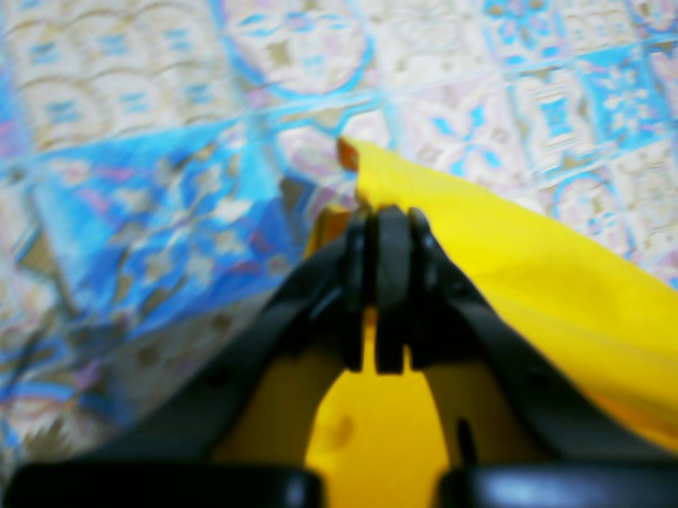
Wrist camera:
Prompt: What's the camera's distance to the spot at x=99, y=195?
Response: Close to 7.4 inches.

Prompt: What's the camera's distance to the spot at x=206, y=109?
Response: Close to 8.0 inches.

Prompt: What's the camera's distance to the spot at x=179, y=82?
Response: Close to 8.0 inches.

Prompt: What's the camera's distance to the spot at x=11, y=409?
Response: Close to 6.7 inches.

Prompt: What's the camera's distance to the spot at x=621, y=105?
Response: Close to 11.9 inches.

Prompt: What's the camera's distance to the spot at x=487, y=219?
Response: Close to 8.7 inches.

